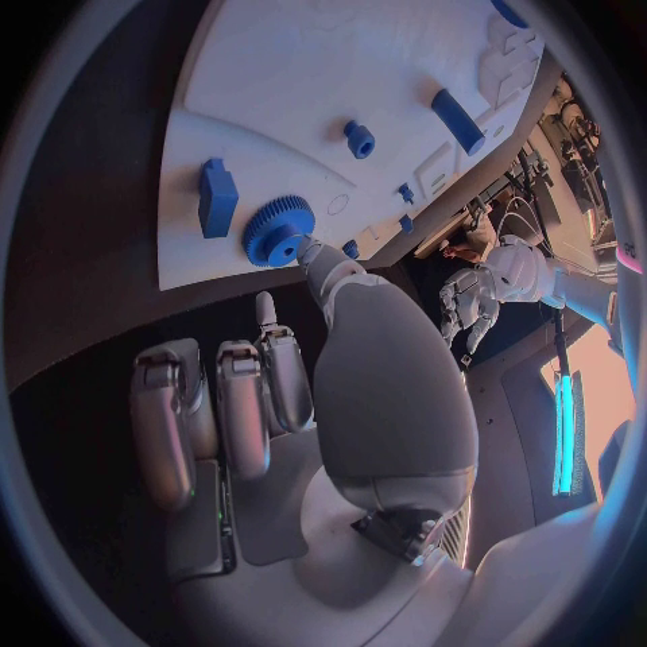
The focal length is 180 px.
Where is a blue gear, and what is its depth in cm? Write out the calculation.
Position in the image: (272, 236)
Endpoints: (255, 265), (300, 197)
Apparent size = sqrt((300 - 255)^2 + (265 - 197)^2) = 82 px
Actual size ≈ 5.6 cm
Distance = focal length * actual size / apparent size = 180 * 5.6 / 82 = 12.3 cm
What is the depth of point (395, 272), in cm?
199.0
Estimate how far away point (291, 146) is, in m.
0.076
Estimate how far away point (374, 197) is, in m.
0.182
